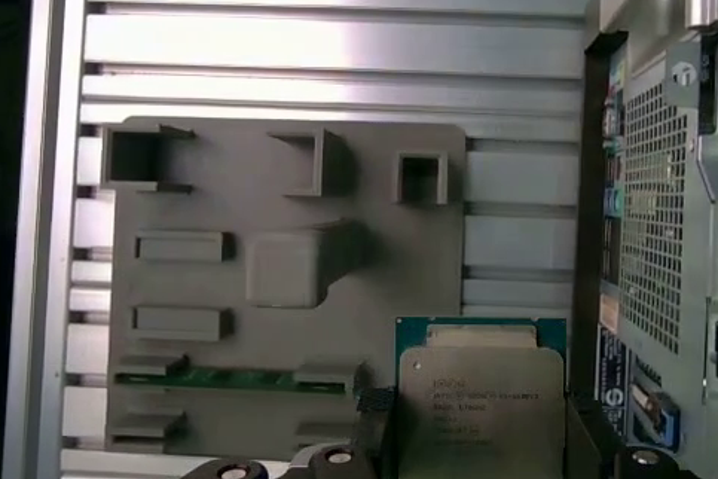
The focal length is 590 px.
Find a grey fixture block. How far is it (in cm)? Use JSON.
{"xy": [152, 322], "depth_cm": 35.6}
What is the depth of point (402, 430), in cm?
15.1
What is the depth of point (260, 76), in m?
0.377
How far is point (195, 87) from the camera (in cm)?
37.8
